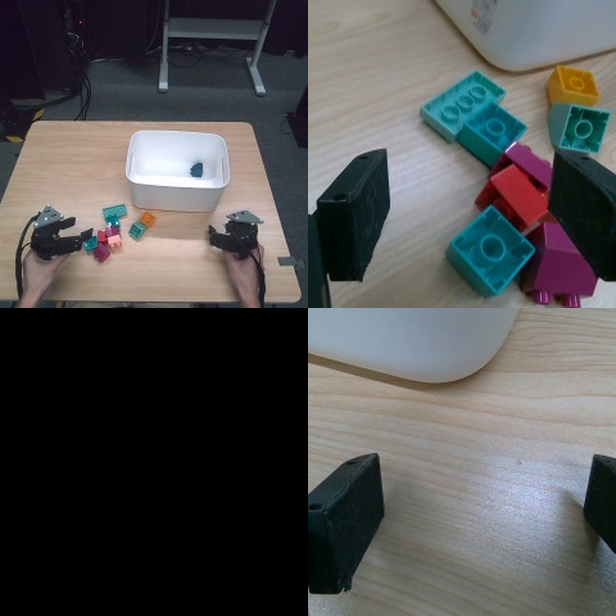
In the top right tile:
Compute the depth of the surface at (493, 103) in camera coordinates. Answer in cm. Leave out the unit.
19.5
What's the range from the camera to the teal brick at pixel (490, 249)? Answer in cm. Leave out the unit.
14.6
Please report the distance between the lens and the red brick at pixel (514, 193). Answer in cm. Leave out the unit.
15.0
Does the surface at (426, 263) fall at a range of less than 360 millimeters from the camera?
yes
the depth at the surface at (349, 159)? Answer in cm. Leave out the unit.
17.1
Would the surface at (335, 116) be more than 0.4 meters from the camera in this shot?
no
